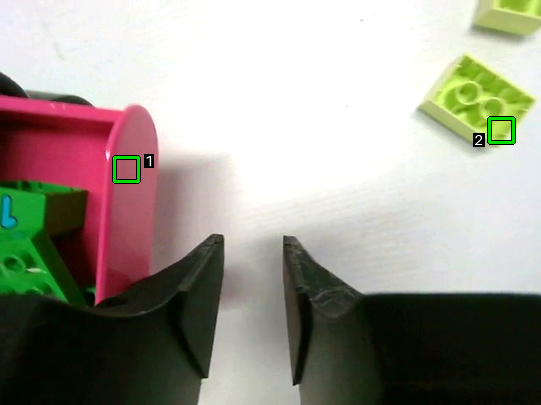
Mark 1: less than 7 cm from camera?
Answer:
No
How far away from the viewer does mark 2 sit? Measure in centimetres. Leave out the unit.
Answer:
19
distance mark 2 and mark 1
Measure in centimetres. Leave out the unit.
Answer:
20
